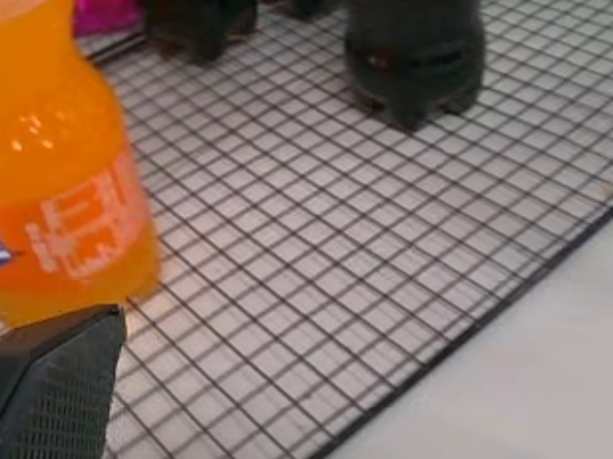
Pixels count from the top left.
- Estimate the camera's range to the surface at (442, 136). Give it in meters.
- ~0.324 meters
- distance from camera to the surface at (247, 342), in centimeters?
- ~25.3 centimeters
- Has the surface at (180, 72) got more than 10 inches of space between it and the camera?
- Yep
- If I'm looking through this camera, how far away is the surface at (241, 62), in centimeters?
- ~38.4 centimeters
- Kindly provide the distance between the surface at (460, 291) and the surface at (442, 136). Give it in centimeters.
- ~8.9 centimeters
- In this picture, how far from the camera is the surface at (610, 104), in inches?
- ~12.9 inches
